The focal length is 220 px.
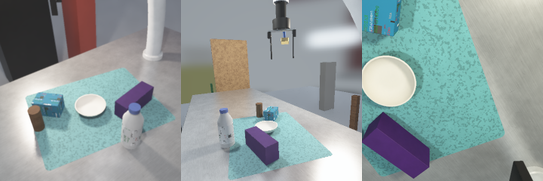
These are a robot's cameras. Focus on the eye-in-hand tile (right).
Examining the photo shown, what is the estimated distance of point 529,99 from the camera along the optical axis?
0.478 meters

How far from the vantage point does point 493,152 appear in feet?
1.759

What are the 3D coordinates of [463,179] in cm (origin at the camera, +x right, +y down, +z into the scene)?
(3.0, 23.6, 56.9)

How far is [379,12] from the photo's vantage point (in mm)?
323

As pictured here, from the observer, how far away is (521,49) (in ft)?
1.404

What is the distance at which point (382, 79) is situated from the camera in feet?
1.393

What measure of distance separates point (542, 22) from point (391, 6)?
26.9 cm

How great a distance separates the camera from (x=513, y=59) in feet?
1.429

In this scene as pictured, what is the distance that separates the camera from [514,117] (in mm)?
495

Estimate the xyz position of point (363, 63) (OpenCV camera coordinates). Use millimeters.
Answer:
(-175, -52, 411)

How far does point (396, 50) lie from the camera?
0.406m

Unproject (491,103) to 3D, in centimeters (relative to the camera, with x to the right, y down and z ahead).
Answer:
(8.4, 2.8, 47.4)

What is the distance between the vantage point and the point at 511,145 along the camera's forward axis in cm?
53.0

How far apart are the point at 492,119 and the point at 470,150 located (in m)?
0.099

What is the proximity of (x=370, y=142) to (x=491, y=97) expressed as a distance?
0.268m
